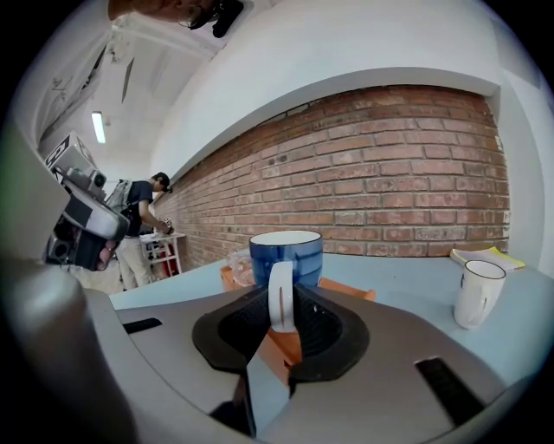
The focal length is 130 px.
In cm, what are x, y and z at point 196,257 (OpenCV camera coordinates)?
(-92.0, 38.0, 125.4)

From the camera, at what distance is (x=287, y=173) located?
0.584m

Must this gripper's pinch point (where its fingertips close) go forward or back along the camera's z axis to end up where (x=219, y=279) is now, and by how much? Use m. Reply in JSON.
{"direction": "forward", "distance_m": 0.244}

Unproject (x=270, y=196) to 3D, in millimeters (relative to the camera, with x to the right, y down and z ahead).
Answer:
(-52, -128, 646)

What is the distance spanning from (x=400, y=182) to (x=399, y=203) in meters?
0.073

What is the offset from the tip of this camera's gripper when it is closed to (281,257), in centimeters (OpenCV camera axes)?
(0.8, -2.2, 0.8)

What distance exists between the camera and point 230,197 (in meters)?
0.819

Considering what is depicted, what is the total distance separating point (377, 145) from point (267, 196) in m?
0.526

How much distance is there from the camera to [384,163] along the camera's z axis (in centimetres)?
37.1

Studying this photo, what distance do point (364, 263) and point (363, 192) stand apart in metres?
0.250

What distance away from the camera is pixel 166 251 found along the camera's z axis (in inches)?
51.56

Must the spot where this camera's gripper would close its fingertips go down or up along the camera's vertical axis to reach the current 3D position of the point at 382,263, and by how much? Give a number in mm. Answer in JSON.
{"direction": "down", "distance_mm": 82}

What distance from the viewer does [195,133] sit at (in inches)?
30.27

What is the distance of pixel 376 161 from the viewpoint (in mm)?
385

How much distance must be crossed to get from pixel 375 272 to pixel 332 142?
489 millimetres

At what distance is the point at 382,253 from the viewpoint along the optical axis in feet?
1.323

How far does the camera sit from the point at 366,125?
1.246ft

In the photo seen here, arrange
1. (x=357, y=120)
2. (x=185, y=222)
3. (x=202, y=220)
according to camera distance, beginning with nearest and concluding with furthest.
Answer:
(x=357, y=120) → (x=202, y=220) → (x=185, y=222)

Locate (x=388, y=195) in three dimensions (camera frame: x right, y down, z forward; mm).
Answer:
(374, -93, 379)

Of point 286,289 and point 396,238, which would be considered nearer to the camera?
point 286,289

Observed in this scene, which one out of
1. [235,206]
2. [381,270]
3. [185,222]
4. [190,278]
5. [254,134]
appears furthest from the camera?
[185,222]

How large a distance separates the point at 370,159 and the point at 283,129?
1.392 feet

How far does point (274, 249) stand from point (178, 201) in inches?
74.49

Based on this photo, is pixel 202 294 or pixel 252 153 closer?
pixel 202 294

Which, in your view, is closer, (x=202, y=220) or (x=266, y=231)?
(x=266, y=231)

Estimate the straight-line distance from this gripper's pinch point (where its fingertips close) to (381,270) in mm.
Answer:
374

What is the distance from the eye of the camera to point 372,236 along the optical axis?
0.420 metres
